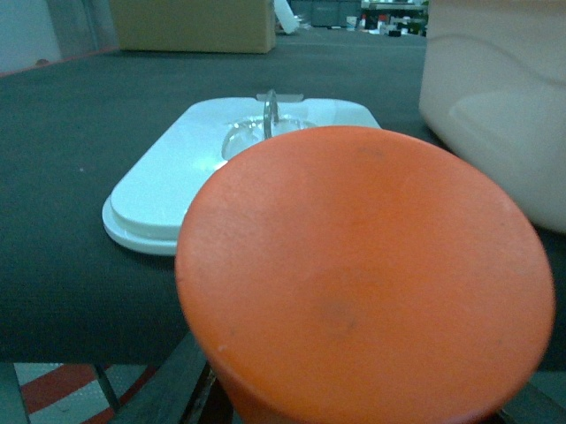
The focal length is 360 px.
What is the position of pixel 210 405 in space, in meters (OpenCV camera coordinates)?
(-0.015, 0.036, 0.068)

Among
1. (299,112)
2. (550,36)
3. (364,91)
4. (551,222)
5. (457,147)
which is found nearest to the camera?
(550,36)

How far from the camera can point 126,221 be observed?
0.772ft

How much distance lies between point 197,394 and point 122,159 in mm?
333

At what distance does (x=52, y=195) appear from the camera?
0.941 feet

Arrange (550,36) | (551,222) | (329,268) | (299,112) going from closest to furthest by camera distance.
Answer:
(329,268) < (550,36) < (551,222) < (299,112)

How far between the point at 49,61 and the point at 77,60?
0.071m

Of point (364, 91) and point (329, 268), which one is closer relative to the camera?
point (329, 268)

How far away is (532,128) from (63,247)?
306 mm

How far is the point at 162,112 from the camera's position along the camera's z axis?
496 millimetres

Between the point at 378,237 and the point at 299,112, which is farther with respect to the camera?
the point at 299,112

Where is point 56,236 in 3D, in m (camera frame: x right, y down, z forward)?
(-0.159, 0.011, 0.241)

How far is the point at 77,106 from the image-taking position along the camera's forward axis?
1.724 ft

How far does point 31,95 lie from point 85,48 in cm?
62.1

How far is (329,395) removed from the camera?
0.048 metres

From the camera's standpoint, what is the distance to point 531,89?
211mm

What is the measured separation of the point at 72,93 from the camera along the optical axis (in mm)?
595

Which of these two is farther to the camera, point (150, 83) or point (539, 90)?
point (150, 83)

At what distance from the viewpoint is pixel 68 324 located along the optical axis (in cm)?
19.5

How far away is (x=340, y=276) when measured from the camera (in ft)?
0.190

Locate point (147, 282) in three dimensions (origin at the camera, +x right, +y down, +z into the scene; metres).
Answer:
(-0.086, 0.037, 0.214)

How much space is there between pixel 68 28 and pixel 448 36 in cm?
108.7

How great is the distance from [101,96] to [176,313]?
0.515 metres
